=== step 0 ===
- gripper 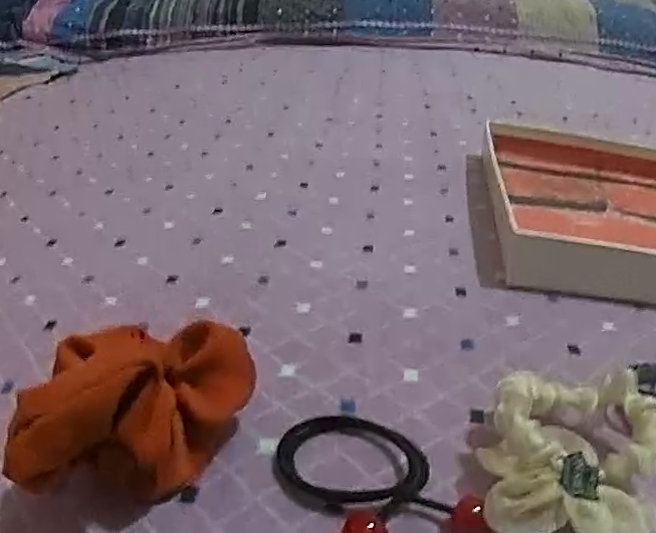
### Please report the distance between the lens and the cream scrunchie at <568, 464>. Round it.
19 centimetres.

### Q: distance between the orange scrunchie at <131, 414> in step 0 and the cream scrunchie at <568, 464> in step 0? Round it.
15 centimetres.

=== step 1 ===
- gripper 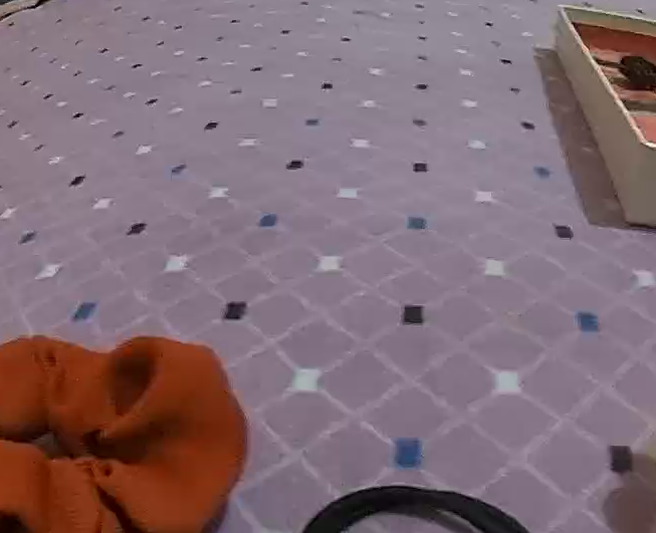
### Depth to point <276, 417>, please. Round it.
15 centimetres.

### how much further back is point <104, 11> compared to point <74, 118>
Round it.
30 centimetres.

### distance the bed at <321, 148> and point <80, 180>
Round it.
12 centimetres.

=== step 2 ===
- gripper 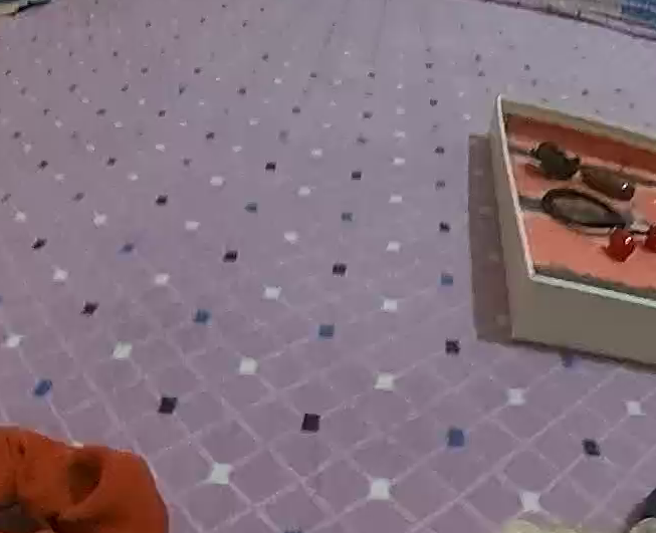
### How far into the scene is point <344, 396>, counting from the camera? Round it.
23 centimetres.

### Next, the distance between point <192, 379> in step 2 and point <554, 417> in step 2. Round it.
14 centimetres.

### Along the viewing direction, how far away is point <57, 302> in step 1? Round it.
20 centimetres.

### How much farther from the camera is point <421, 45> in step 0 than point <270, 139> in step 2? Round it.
68 centimetres.

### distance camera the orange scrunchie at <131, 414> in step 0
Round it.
18 centimetres.

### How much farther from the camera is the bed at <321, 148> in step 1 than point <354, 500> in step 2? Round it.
9 centimetres.

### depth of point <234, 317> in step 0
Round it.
31 centimetres.

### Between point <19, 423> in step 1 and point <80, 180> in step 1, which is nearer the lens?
Point <19, 423> in step 1.

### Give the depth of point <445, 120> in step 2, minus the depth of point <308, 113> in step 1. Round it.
15 centimetres.

